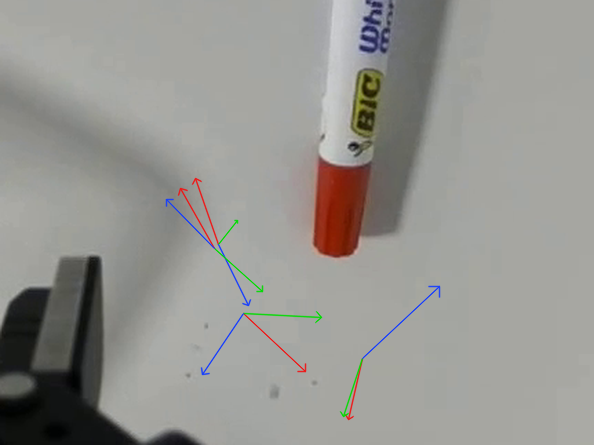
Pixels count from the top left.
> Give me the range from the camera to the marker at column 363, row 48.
I'd estimate 30.0 centimetres.
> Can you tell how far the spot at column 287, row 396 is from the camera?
I'd estimate 39.6 centimetres.
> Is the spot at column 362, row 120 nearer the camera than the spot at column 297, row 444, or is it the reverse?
The spot at column 362, row 120 is closer.
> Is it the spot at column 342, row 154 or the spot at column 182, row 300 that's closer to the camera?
The spot at column 342, row 154 is in front.
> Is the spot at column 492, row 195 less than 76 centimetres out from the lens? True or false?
true
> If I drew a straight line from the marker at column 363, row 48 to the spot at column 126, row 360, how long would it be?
About 15.8 centimetres apart.
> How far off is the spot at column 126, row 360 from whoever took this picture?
Maybe 38.3 centimetres.
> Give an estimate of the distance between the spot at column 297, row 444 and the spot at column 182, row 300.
The distance is about 8.3 centimetres.
